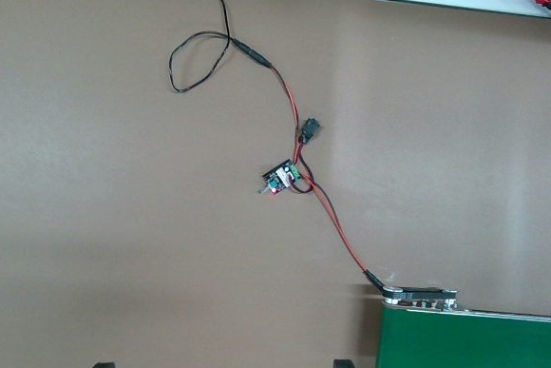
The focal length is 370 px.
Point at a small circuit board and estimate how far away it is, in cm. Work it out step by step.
Position in the image: (277, 179)
Edges: (260, 191), (294, 168)
Size in the image = sqrt((294 - 260)**2 + (191 - 168)**2) = 41 px
Physical size ~ 6.3 cm
Distance = focal length * physical size / size in the image = 370 * 6.3 / 41 = 56.9 cm
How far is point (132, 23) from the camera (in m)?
0.554
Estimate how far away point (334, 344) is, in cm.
59.8
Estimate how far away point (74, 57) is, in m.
0.557
